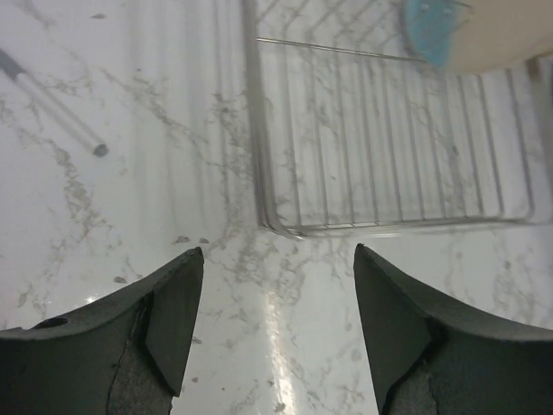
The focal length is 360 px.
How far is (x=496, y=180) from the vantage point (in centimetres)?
47.1

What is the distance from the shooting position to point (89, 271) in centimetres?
30.2

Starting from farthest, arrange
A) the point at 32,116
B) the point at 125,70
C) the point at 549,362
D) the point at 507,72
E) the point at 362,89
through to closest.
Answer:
the point at 507,72, the point at 362,89, the point at 125,70, the point at 32,116, the point at 549,362

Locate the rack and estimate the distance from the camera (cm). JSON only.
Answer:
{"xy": [393, 146], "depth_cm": 42.5}

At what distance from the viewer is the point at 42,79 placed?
0.315 meters

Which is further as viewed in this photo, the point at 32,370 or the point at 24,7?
the point at 24,7

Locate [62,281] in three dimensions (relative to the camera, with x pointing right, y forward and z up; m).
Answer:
(-0.179, 0.295, -0.062)

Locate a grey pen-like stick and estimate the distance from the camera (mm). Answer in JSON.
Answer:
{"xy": [50, 101], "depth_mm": 313}

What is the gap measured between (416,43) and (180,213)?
351 mm

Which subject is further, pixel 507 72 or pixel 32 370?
pixel 507 72

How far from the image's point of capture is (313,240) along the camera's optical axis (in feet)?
1.221

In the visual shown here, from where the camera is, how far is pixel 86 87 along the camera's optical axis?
1.070ft

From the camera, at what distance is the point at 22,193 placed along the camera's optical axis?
0.972 ft

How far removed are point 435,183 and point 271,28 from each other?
10.57 inches

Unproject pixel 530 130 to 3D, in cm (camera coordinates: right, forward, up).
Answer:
(37.3, 50.9, 11.3)

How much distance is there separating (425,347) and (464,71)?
0.409 m

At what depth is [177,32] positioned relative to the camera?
0.363 meters

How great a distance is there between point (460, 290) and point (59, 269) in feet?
1.398

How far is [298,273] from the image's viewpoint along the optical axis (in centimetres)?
36.1
